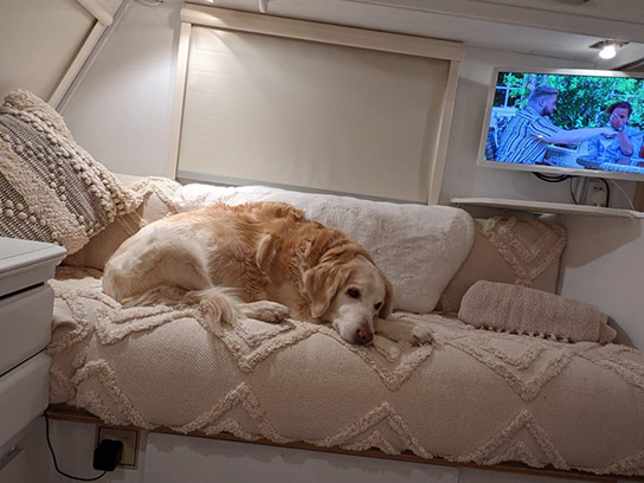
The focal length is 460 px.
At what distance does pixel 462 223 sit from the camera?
83.0 inches

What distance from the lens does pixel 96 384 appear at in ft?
4.05

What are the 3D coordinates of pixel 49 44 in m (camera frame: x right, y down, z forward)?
(-1.19, -0.86, 1.90)

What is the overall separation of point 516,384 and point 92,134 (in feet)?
7.15

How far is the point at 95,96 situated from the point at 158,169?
0.48 meters

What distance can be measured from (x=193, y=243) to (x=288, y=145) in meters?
0.92

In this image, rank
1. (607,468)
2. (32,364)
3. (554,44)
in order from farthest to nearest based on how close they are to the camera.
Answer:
1. (554,44)
2. (607,468)
3. (32,364)

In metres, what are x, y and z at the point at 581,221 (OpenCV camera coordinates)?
(1.15, -0.09, 2.13)

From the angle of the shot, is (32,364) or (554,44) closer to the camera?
(32,364)

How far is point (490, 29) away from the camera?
2.13 metres

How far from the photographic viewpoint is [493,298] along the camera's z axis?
1.85 m

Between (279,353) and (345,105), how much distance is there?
145 cm

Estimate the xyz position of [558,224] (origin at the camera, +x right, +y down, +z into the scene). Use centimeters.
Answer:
(112, -8, 226)

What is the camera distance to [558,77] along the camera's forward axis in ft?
7.36

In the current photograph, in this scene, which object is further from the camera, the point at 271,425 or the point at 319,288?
the point at 319,288

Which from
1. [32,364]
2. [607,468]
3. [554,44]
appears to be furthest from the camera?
[554,44]

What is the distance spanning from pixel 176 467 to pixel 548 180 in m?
2.23

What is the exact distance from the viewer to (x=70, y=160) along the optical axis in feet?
5.67

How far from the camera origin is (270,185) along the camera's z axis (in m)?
2.33

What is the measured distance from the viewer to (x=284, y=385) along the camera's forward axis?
127 cm

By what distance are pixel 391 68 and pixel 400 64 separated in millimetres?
52

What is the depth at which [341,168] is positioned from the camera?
7.70 ft

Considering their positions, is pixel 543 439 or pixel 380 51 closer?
pixel 543 439
